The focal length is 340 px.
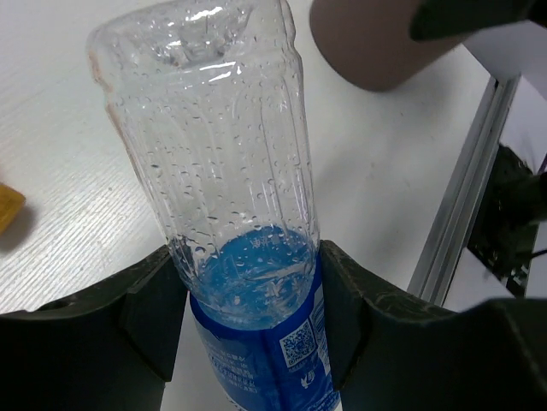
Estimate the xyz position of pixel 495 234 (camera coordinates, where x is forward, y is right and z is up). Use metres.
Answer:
(0.438, 0.301, -0.034)

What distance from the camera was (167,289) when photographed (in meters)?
0.09

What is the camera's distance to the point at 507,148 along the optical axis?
1.656ft

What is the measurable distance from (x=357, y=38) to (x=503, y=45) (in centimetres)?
38.8

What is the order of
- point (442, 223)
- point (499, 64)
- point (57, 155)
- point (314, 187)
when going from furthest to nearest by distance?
point (499, 64), point (442, 223), point (314, 187), point (57, 155)

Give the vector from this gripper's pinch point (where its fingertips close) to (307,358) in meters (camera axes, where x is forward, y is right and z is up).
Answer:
(-0.025, 0.020, -0.039)

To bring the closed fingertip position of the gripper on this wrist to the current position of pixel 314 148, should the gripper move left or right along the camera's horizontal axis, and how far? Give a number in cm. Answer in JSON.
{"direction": "right", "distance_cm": 5.7}

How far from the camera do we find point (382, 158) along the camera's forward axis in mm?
398

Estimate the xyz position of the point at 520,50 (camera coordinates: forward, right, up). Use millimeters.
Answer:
(564, 429, 269)

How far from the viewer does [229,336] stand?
0.367ft

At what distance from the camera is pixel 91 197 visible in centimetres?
25.9

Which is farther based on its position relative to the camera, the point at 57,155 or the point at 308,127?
the point at 308,127

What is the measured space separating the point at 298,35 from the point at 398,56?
118mm

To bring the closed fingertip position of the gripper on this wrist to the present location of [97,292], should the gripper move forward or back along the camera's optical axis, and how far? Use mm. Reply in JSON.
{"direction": "back", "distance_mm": 65}

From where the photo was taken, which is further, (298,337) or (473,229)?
(473,229)

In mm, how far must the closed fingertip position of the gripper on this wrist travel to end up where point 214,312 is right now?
43

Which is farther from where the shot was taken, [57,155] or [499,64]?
[499,64]

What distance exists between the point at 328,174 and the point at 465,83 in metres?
0.33

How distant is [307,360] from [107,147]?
23.4cm

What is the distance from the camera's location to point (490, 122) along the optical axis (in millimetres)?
515

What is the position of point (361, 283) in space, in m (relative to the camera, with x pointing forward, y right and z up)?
(0.092, 0.026, -0.021)

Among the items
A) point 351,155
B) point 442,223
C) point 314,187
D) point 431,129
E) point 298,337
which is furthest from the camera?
point 431,129

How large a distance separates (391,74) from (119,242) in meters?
0.34

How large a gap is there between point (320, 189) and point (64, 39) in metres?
0.27

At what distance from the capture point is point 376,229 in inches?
14.42

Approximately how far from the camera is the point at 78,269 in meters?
0.24

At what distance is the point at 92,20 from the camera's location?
0.972ft
